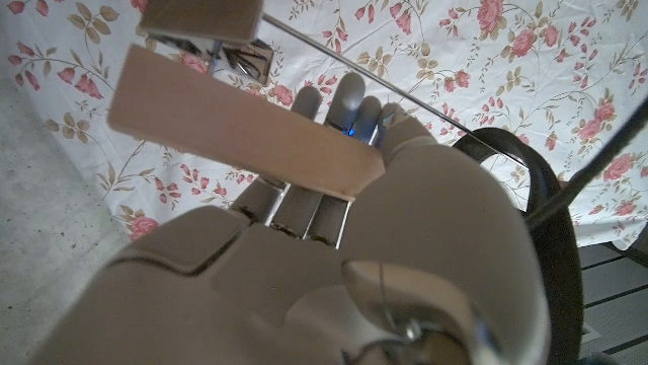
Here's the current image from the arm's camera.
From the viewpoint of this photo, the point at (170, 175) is 485 mm away.
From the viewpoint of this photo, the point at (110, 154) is 448 mm away.
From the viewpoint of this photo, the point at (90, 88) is 398 mm away.
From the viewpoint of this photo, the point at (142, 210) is 509 mm away.
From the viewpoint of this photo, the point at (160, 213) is 518 mm away.
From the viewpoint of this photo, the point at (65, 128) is 412 mm away.
